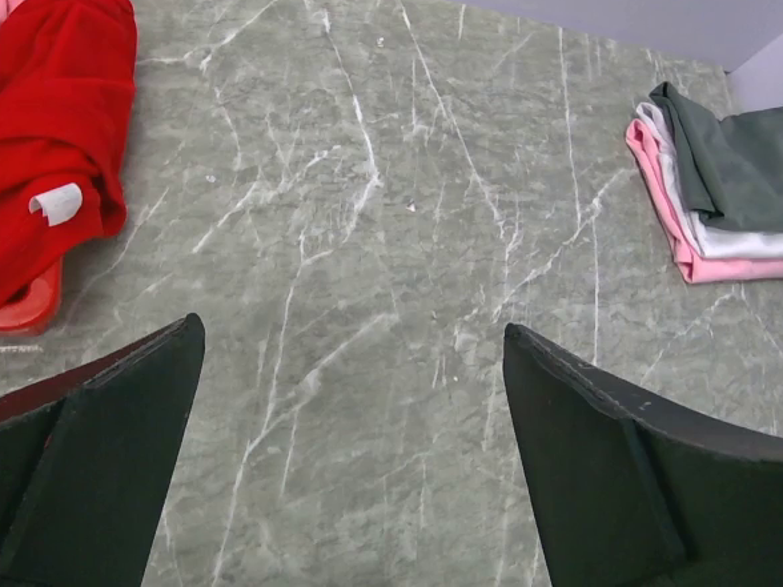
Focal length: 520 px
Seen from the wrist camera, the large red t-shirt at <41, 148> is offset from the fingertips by 7 in left.
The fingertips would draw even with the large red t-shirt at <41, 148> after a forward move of 6 in.
